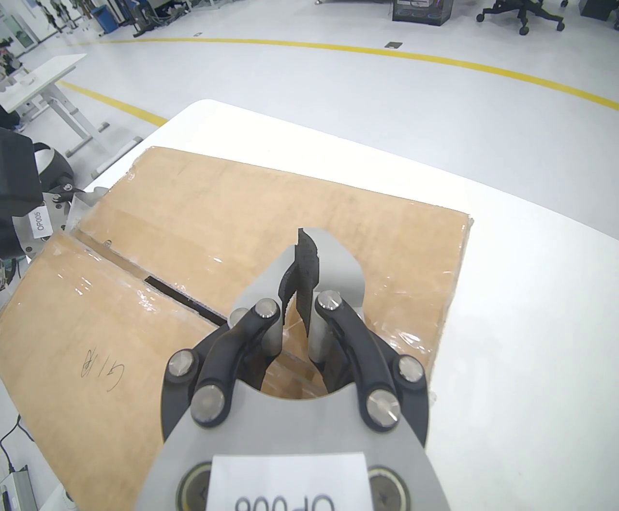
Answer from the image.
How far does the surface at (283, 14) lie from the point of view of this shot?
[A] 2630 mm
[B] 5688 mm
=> A
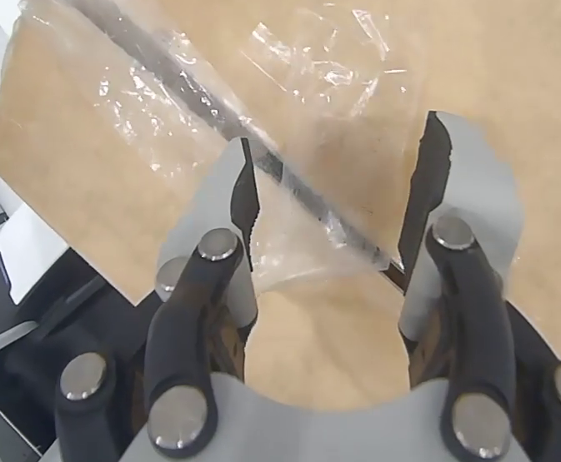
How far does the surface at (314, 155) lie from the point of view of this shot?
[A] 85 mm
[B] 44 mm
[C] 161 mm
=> C
